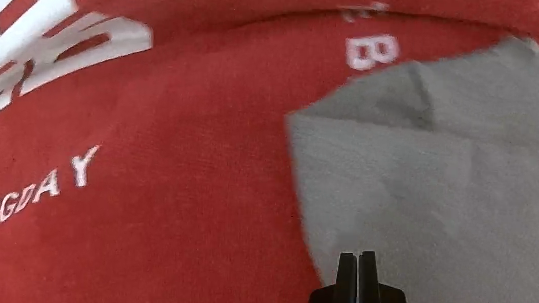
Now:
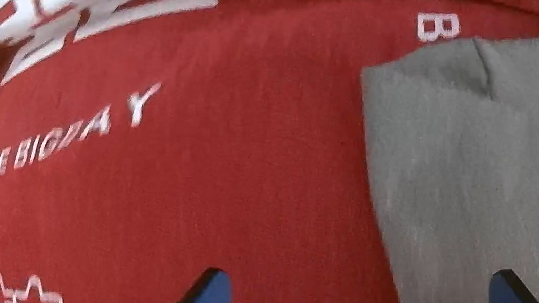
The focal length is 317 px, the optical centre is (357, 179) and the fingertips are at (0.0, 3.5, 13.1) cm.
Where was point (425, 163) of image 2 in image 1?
[362, 207]
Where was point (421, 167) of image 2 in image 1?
[358, 212]
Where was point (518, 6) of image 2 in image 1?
[460, 18]
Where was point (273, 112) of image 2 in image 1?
[208, 165]
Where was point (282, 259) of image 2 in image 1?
out of view
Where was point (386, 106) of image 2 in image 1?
[314, 153]
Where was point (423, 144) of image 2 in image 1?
[358, 188]
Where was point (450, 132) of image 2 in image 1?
[386, 172]
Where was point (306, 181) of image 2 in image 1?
[246, 238]
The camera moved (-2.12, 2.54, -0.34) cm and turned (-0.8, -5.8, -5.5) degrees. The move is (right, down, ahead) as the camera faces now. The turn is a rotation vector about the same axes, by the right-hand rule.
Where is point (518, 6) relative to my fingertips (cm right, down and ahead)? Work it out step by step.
Same point in image 1: (460, 18)
Lens distortion: too large to triangulate
Depth ≈ 23.3 cm
Right of the camera ≈ 14.9 cm
Down from the camera ≈ -16.0 cm
Offset = (right, down, depth) - fingertips = (14.9, -16.0, 23.3) - (0.0, 3.5, 13.1) = (14.9, -19.5, 10.2) cm
Between the fingers? no
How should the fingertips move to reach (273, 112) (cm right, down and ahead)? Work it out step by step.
Same point in image 1: (208, 165)
Lens distortion: significant, but it mostly cancels in the depth
Corrected for the turn = (208, 165) rotated by (0.8, 5.8, 5.5) degrees = (247, 149)
Shift in y = 149 - 112 = 37 px
Pixels from centre = 149 - 179 = -30 px
Depth = (focal length · move down - pixels from centre · move ahead) / shift = (317 · 2.54 - (-30) · (-0.34)) / 37 = (805.18 - 10.2) / 37 = 794.98 / 37 = 21.5 cm
Right of the camera ≈ -5.9 cm
Down from the camera ≈ -4.7 cm
Offset = (right, down, depth) - fingertips = (-5.9, -4.7, 21.5) - (0.0, 3.5, 13.1) = (-5.9, -8.2, 8.4) cm
Between the fingers? no
